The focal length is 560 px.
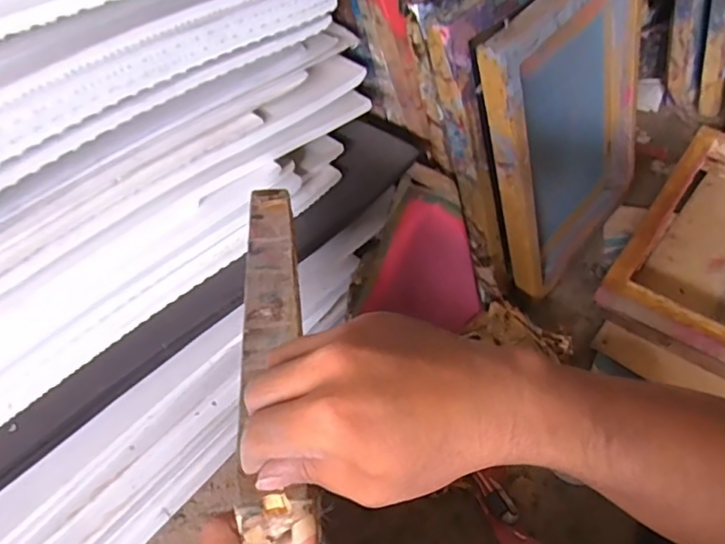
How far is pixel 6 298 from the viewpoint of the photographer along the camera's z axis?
0.559 m

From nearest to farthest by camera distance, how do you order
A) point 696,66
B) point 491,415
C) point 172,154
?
point 491,415, point 172,154, point 696,66

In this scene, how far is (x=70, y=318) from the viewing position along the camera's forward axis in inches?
24.24

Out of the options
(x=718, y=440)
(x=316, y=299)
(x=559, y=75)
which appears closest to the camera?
(x=718, y=440)

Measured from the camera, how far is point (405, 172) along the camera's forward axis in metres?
0.812

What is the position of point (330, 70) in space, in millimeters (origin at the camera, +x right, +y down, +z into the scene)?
(-38, -259, 750)

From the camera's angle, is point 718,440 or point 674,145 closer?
point 718,440

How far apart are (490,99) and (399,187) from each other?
0.680 feet

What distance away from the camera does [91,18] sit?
486 mm

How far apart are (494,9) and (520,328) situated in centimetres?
43.2

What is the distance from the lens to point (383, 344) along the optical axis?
0.260 meters

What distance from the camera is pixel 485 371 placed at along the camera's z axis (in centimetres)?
26.1

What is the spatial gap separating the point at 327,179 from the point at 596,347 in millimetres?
502

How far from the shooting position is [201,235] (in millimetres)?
682

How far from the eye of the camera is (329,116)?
744 millimetres

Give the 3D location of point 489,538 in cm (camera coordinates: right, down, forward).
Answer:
(17.2, 35.9, 72.9)

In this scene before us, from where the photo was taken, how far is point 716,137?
0.999m

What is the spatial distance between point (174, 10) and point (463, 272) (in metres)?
0.506

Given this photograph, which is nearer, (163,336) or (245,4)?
(245,4)

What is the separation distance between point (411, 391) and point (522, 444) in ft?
0.191

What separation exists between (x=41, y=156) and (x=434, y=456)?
42.0 centimetres

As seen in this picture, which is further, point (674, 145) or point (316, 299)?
point (674, 145)

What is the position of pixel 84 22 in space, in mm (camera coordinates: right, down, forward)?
(-219, -198, 484)
